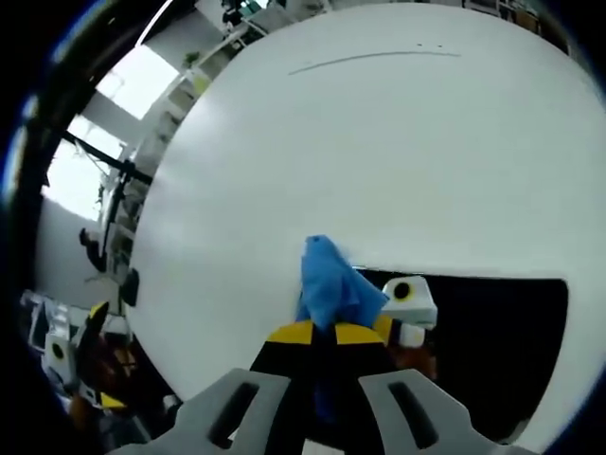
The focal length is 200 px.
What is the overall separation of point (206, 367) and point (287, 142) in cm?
28.0

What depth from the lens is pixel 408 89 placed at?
165mm

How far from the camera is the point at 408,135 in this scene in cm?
15.0

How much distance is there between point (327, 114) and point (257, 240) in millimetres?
158

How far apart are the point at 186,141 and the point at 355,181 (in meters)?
0.467

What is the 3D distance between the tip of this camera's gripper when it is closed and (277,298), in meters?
0.051

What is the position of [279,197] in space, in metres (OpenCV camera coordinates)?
(-0.033, -0.033, 0.188)

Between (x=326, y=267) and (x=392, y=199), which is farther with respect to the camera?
(x=392, y=199)

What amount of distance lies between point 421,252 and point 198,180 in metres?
0.322

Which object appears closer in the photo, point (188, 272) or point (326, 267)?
point (326, 267)

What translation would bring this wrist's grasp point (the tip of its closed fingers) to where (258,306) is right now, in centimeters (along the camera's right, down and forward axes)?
(-6.1, 1.1, 3.5)

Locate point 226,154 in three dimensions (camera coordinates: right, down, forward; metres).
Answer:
(-0.131, -0.116, 0.263)

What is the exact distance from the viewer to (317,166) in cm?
18.0

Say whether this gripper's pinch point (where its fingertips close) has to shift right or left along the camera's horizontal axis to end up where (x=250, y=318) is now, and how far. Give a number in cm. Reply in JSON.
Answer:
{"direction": "left", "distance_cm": 6.9}

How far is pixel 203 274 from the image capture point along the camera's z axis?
0.681 ft

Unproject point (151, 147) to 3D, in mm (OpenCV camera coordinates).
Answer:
(-3449, -1789, 2909)

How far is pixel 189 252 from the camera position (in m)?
0.233

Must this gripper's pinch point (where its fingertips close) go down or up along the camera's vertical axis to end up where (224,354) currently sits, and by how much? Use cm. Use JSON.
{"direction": "down", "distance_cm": 7.3}

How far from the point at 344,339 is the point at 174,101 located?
4.863m

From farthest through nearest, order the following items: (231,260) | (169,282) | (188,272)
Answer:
(169,282) > (188,272) > (231,260)

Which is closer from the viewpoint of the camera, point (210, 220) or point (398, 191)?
point (398, 191)

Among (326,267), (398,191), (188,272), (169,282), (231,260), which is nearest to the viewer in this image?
(326,267)

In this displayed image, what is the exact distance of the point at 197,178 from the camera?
0.283 metres

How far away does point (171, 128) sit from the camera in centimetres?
319.4

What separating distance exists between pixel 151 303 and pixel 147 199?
33.5 cm

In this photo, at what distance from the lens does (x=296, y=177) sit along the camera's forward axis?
18.7 centimetres

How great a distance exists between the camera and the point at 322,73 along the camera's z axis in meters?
0.237
